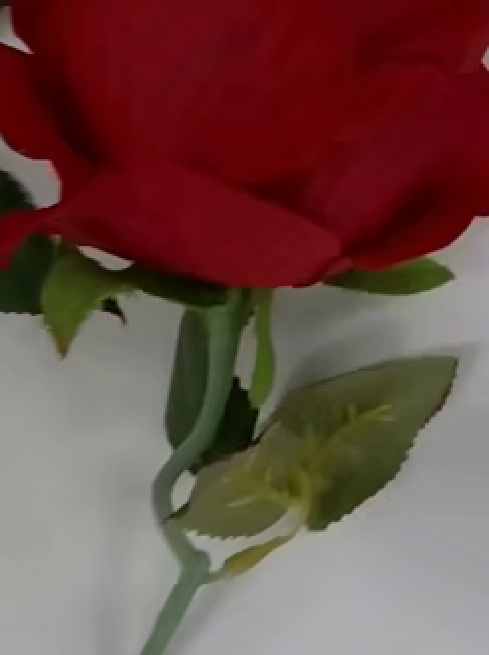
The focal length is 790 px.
estimated 3D distance, the spot at <387, 146> to the spot at <196, 381> (centimeters): 8
camera-to-spot at <314, 258> distance (centimeters): 11
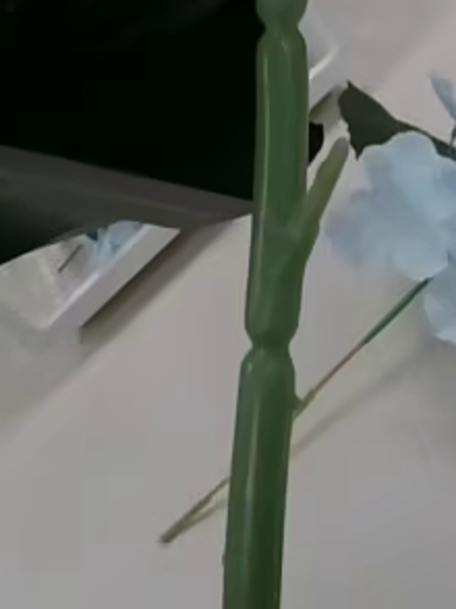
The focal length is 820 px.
estimated 3D distance, the spot at <200, 164> to the spot at <133, 601> (centimeters): 37
camera-to-spot at <390, 581> distance (centimeters): 37
